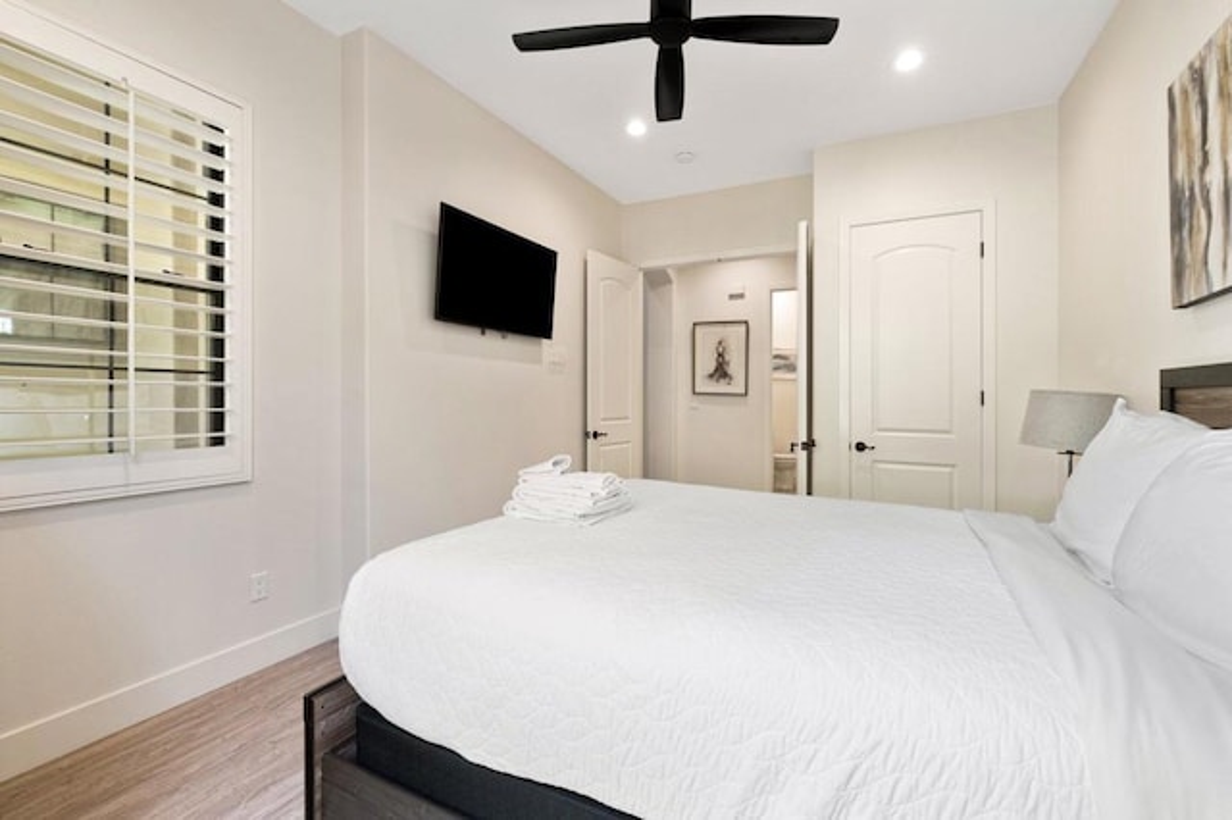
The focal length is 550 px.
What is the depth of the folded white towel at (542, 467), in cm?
197.5
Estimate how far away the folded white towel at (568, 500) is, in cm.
184.4
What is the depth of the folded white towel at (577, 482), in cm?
188.7
